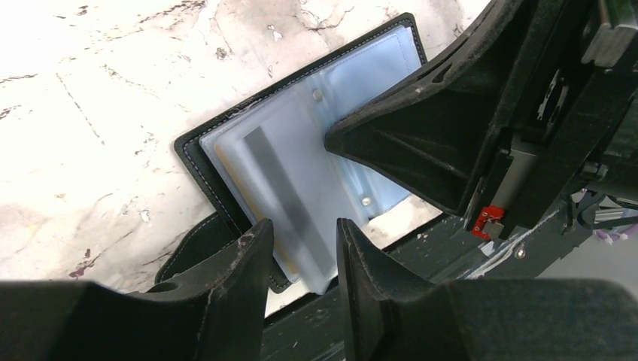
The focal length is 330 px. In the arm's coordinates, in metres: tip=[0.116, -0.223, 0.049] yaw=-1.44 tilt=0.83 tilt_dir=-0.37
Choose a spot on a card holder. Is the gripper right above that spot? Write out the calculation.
Card holder: pixel (317, 95)
Going straight down, the gripper lands at: (281, 210)
Offset right in the image ≈ 0.024 m
Offset up in the image ≈ 0.061 m
Image right, in the arm's axes = (cos(yaw), sin(yaw)) = (cos(-1.44), sin(-1.44)) = (0.130, -0.991)
Image up, in the arm's axes = (-sin(yaw), cos(yaw)) = (0.991, 0.130)
Move = offset right × image right + offset up × image up = 0.024 × (0.130, -0.991) + 0.061 × (0.991, 0.130) = (0.064, -0.016) m
Goal = tip + move = (0.116, -0.223) + (0.064, -0.016) = (0.180, -0.239) m
Length of the move = √(0.064² + (-0.016)²) = 0.066 m
Lined up (within 0.02 m)? 0.066 ≥ 0.02, so no
